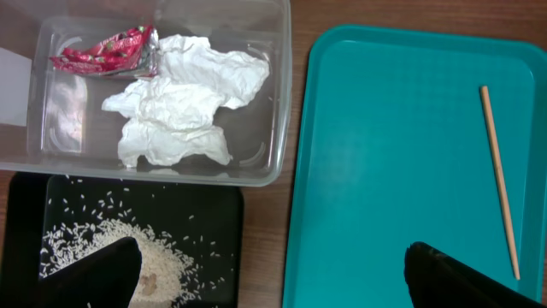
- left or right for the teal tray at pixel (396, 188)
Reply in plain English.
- Looks like right.
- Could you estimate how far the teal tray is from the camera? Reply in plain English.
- 13.7 inches from the camera.
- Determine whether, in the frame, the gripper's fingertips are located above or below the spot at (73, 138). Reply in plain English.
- The gripper's fingertips appear below the spot at (73, 138) in the frame.
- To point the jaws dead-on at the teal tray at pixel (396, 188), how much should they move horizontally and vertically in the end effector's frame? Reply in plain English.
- Shift 6.0 inches right and 4.7 inches down.
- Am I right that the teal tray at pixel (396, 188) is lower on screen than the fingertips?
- No.
